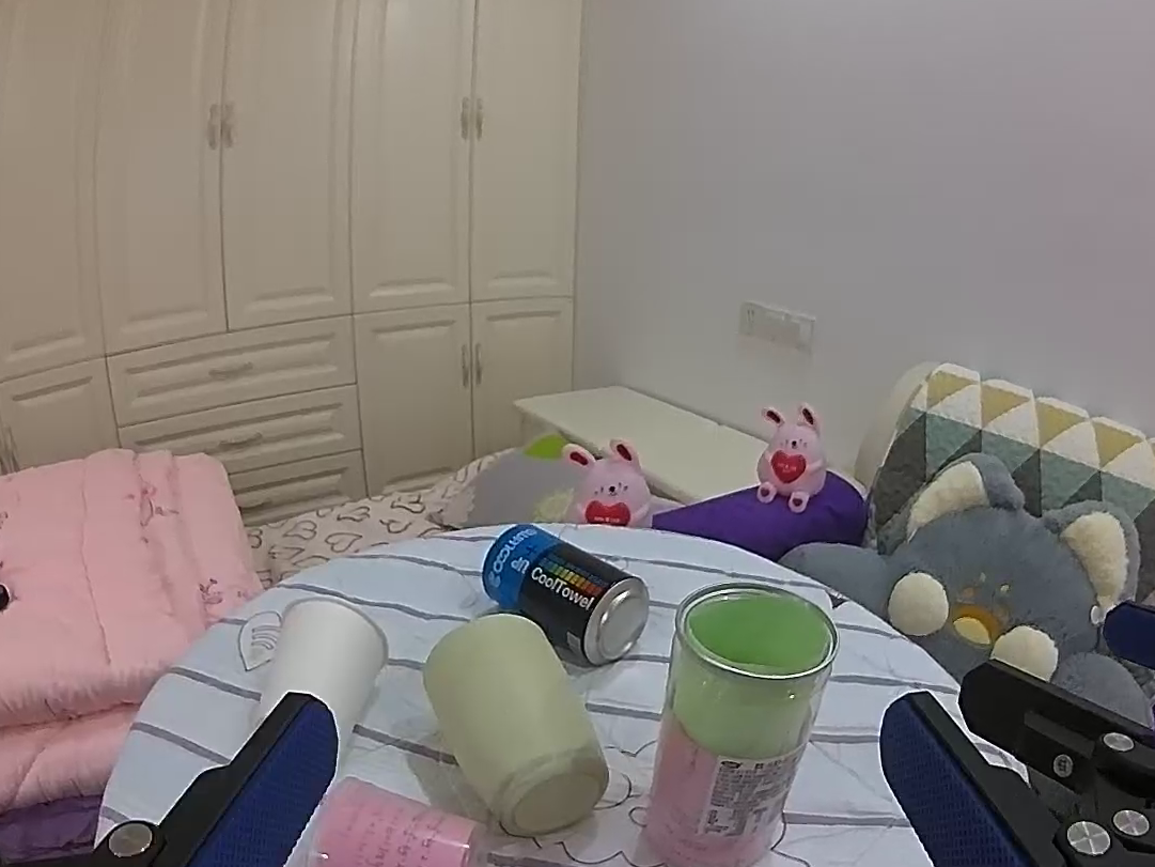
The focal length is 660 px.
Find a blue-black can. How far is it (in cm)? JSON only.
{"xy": [592, 607], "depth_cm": 41.4}
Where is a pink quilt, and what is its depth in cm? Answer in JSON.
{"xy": [69, 540], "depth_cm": 85.8}
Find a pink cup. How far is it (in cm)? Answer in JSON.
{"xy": [390, 858], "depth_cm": 22.9}
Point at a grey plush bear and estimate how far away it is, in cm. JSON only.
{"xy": [983, 578], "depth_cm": 78.6}
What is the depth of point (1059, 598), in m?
0.70
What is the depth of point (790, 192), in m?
1.38
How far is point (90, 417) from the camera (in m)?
1.48
